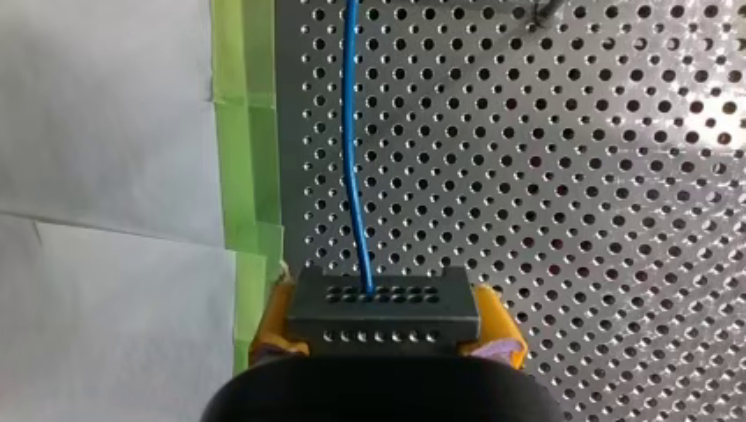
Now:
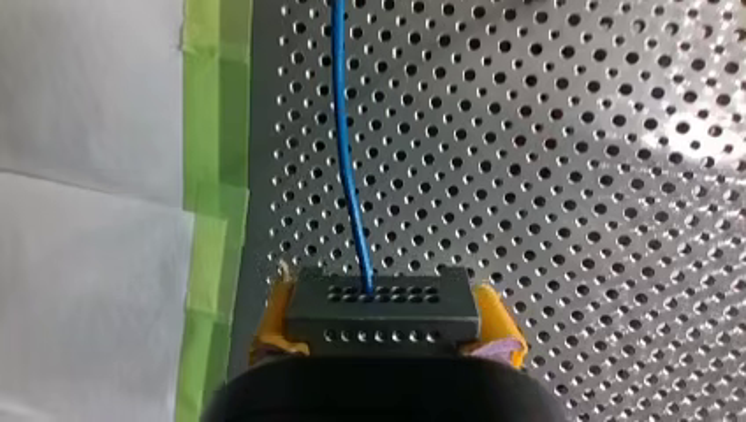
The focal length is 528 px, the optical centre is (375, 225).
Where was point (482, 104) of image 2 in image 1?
[496, 130]
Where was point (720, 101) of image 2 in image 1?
[726, 109]
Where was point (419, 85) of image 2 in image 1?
[435, 116]
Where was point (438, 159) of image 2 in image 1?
[458, 184]
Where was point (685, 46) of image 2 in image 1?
[687, 60]
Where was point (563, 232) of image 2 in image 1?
[585, 244]
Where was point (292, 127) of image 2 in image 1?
[320, 165]
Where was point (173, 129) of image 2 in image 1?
[210, 175]
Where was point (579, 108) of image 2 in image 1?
[590, 126]
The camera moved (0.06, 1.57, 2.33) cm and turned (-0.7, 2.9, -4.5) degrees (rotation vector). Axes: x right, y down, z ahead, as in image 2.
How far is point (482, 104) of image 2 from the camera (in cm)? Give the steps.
Match in image 1: (496, 130)
Lens distortion: small
With the camera's turn undone = (496, 130) rotated by (0.7, -2.9, 4.5) degrees = (476, 133)
Shift in y = 133 - 104 = 29 px
Pixels from centre = 133 - 225 = -92 px
Depth = (focal length × move down - pixels from centre × move ahead) / shift = (528 × 1.57 - (-92) × 2.33) / 29 = (828.96 - (-214.36)) / 29 = 1043.32 / 29 = 36.0 cm
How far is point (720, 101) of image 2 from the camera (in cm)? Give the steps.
Match in image 1: (726, 109)
Lens distortion: small
With the camera's turn undone = (726, 109) rotated by (0.7, -2.9, 4.5) degrees = (697, 132)
Shift in y = 132 - 101 = 31 px
Pixels from centre = 132 - 225 = -93 px
Depth = (focal length × move down - pixels from centre × move ahead) / shift = (528 × 1.57 - (-93) × 2.33) / 31 = (828.96 - (-216.69)) / 31 = 1045.65 / 31 = 33.7 cm
